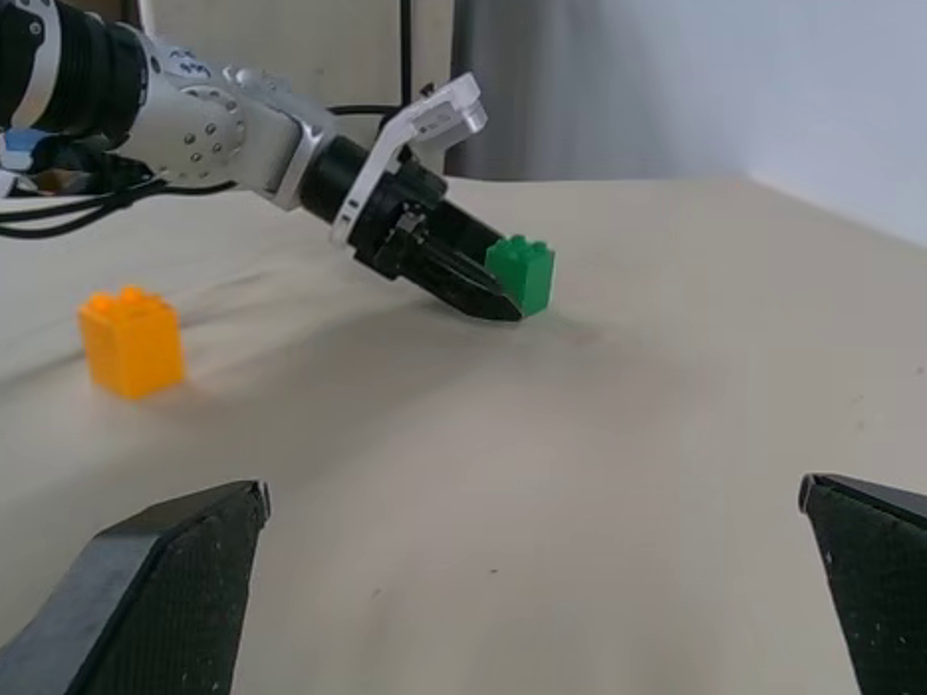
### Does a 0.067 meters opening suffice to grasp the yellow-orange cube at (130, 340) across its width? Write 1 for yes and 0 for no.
1

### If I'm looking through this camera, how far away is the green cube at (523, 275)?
About 0.462 meters

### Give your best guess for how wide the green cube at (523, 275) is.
About 0.037 meters

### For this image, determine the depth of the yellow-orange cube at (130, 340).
About 0.347 meters

